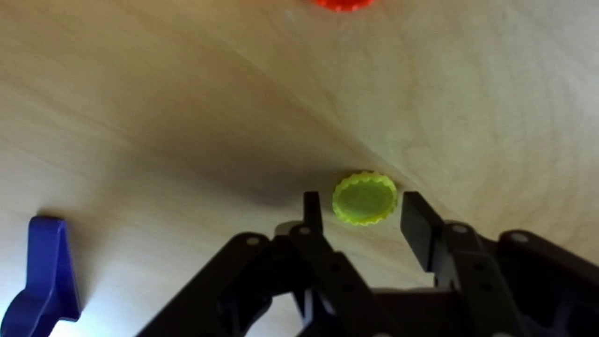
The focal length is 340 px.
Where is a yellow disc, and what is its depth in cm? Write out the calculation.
Location: (365, 195)
Edge pixels: (332, 198), (397, 198)
Apparent size = 397 - 332 = 65 px
Real size ≈ 3.2 cm
Depth = focal length × real size / apparent size = 340 × 3.2 / 65 = 16.7 cm
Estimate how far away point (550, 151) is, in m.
0.156
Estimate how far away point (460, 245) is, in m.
0.112
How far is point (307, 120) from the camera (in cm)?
14.6
